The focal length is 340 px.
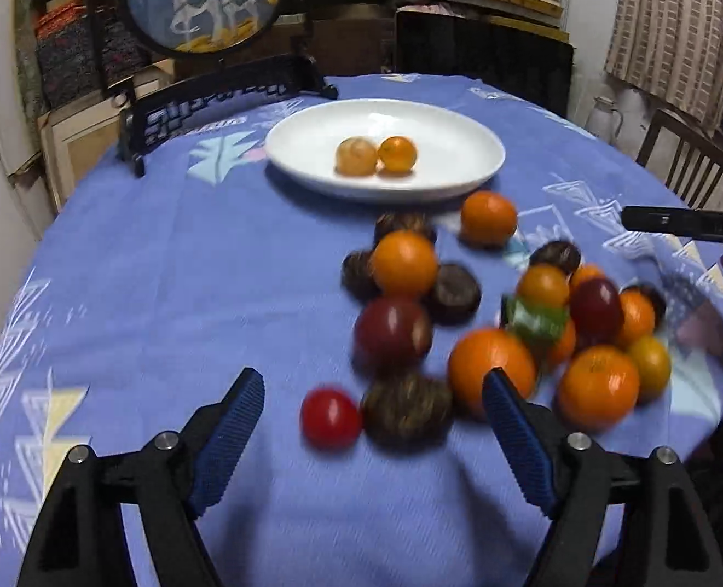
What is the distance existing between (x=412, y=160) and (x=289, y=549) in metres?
0.313

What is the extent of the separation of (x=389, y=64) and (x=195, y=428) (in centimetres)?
147.5

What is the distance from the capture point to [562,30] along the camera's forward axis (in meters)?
1.136

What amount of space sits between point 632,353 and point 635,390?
0.108ft

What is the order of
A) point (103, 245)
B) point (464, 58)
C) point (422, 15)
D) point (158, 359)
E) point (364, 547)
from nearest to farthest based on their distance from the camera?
point (364, 547)
point (158, 359)
point (103, 245)
point (422, 15)
point (464, 58)

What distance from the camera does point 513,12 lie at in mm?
1054

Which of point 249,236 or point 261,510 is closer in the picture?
point 261,510

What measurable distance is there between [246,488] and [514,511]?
123 millimetres

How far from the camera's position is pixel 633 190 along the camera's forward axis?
344 millimetres

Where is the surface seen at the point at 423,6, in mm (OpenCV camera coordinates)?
(252, -1224, 1032)

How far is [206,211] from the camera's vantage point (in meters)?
0.291

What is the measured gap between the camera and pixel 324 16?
1021 mm

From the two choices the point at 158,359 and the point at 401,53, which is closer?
the point at 158,359

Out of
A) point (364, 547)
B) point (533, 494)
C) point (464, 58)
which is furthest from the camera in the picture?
point (464, 58)

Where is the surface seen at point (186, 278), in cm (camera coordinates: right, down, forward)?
(-13.1, -1.0, 22.8)

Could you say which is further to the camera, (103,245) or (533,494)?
(103,245)

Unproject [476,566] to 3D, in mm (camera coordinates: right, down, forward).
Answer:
(46, 115, 100)

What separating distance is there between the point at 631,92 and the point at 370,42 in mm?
1248

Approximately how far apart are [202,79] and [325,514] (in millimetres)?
581

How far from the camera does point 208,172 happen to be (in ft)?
1.137

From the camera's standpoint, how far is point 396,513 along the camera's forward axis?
0.403 ft

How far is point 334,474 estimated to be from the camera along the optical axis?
0.138m

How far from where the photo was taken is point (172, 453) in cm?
6.7
